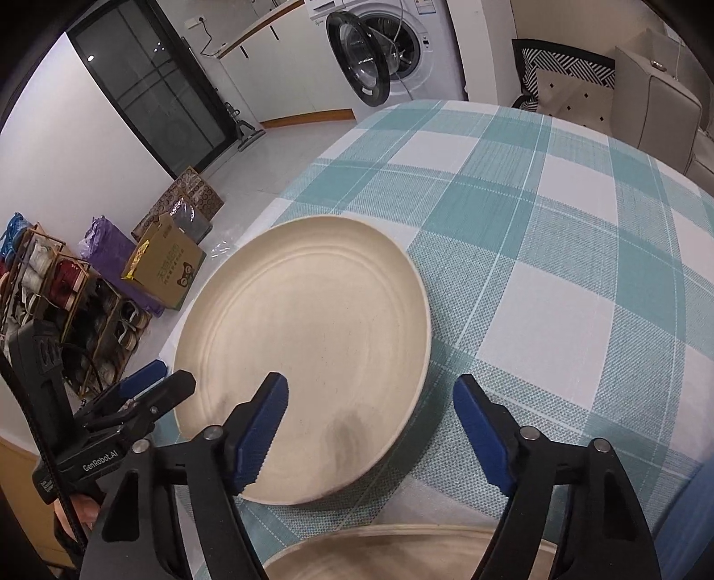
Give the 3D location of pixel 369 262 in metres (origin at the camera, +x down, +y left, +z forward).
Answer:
(-0.031, 0.000, 0.180)

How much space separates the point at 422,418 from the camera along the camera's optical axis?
136mm

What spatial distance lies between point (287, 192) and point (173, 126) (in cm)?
216.2

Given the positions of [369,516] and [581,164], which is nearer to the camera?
[369,516]

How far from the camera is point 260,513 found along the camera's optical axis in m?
0.130

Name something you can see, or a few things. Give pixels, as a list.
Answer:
- blue dish (696, 509)

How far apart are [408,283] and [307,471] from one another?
0.121 m

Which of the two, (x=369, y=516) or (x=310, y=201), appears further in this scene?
(x=310, y=201)

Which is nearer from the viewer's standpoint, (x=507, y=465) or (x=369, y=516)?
(x=507, y=465)

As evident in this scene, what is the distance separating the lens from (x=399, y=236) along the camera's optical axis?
200 millimetres

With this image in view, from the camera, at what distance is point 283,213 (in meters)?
0.263

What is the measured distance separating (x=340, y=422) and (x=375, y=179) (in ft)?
0.709

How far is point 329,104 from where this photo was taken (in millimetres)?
1337

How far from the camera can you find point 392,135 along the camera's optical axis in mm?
281

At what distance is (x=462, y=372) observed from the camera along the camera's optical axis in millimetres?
140

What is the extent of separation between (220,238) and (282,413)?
1352 millimetres

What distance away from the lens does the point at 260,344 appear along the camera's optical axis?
188 millimetres

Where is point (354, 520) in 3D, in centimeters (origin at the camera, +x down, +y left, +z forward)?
(11.7, 0.9, 11.7)
